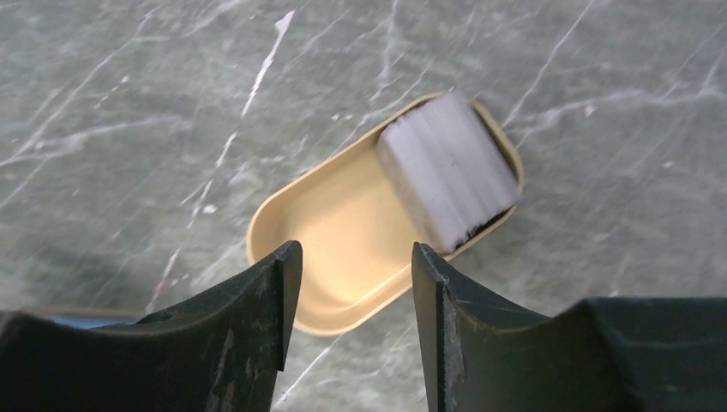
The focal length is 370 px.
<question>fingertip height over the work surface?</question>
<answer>5.5 in.</answer>
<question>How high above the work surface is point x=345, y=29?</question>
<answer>0.0 in.</answer>
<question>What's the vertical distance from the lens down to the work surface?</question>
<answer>11.4 in.</answer>
